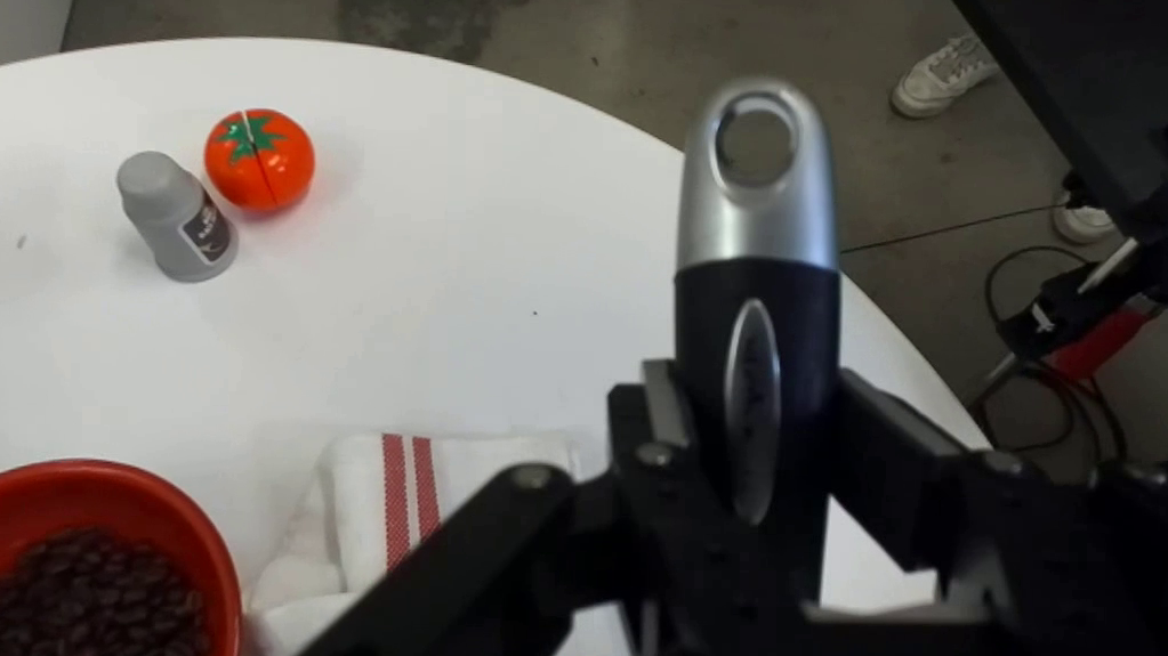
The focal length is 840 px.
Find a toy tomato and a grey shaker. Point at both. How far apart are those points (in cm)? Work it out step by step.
Toy tomato: pixel (259, 160), depth ≈ 45.9 cm
Grey shaker: pixel (178, 215), depth ≈ 42.6 cm
Difference across the image ≈ 4.4 cm
Depth difference = 45.9 - 42.6 = 3.3 cm
Total distance = √(difference across the image² + depth difference²) = √(4.4² + 3.3²) = 5.5 cm
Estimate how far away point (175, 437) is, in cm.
42.8
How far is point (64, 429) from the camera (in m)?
0.426
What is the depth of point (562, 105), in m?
0.543
